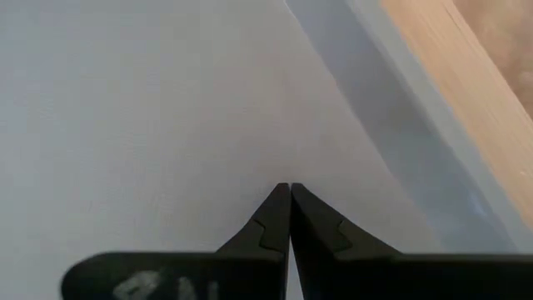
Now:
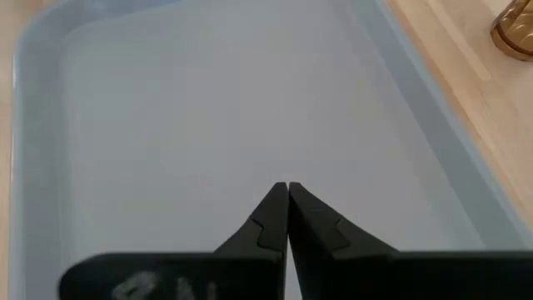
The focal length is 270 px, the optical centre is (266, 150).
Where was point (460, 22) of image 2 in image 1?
out of view
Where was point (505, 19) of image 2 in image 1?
out of view
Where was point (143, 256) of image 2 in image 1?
on the gripper
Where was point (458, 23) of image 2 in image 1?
out of view
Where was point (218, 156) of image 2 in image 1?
[124, 71]
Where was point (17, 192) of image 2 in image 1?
out of view
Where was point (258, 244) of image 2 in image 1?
on the gripper
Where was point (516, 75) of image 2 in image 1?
out of view
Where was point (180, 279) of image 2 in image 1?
on the gripper
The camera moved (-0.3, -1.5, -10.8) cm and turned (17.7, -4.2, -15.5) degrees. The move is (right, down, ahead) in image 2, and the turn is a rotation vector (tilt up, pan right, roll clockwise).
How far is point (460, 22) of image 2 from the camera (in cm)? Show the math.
In image 1: out of view, so can't triangulate
Estimated depth ≈ 28.5 cm
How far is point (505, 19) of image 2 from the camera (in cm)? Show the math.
In image 1: out of view, so can't triangulate
Estimated depth ≈ 26.7 cm
